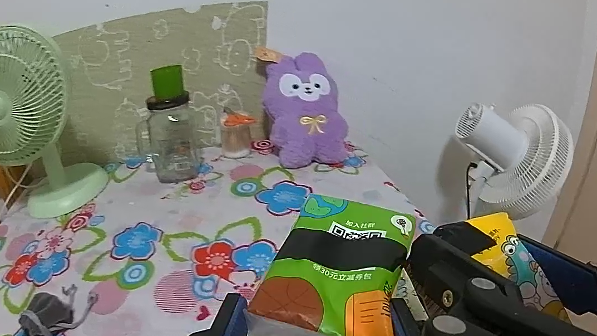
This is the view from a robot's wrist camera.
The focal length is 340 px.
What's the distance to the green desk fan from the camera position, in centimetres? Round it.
Approximately 33 cm.
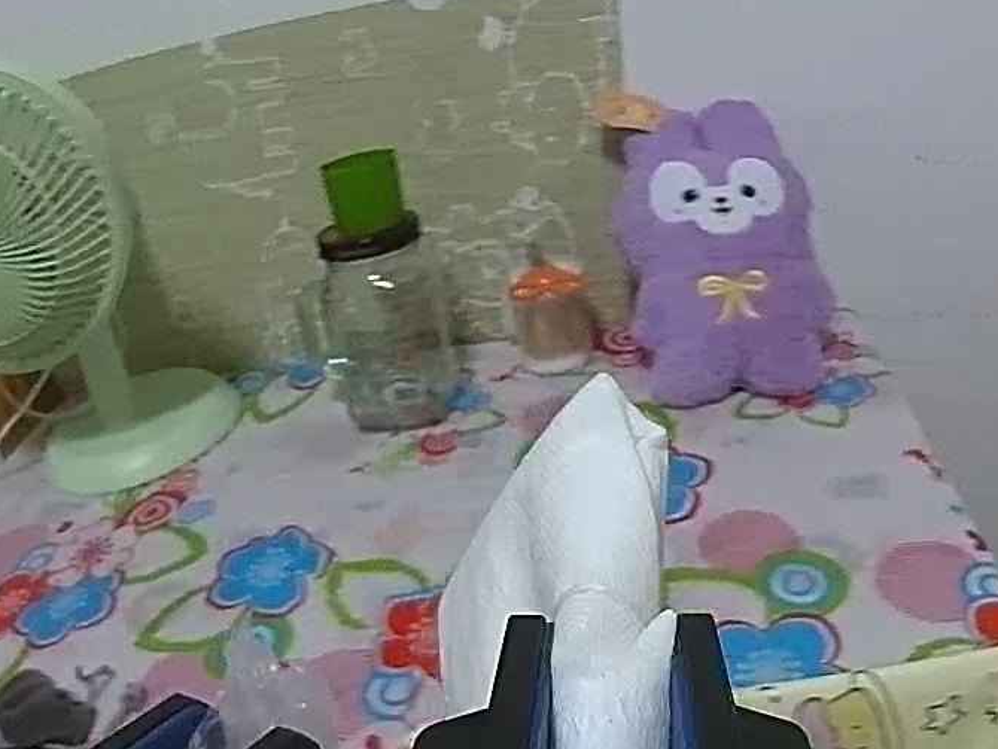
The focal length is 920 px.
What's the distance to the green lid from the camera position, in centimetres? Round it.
Approximately 56 cm.
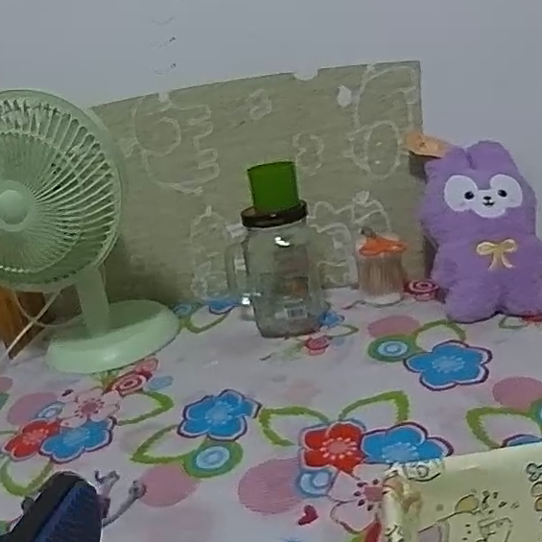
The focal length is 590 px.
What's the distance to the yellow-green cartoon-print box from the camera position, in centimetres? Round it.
Approximately 28 cm.
